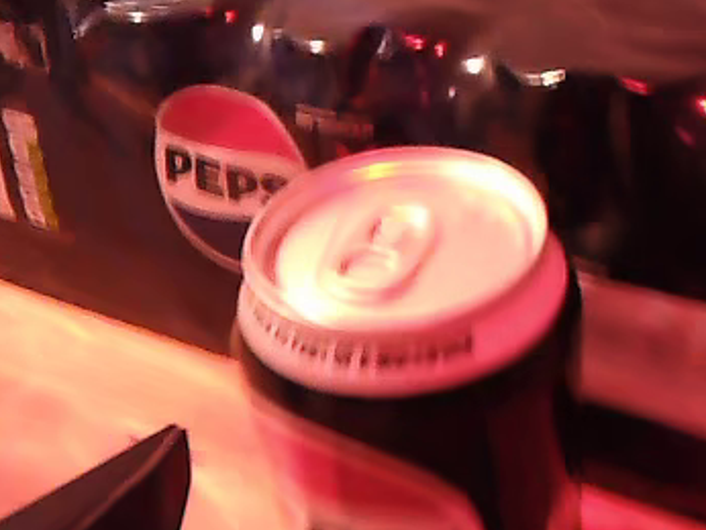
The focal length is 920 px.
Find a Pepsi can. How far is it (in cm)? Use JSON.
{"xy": [409, 310], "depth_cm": 14.8}
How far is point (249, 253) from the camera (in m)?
0.165
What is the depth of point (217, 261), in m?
0.285
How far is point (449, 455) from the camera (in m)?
0.153
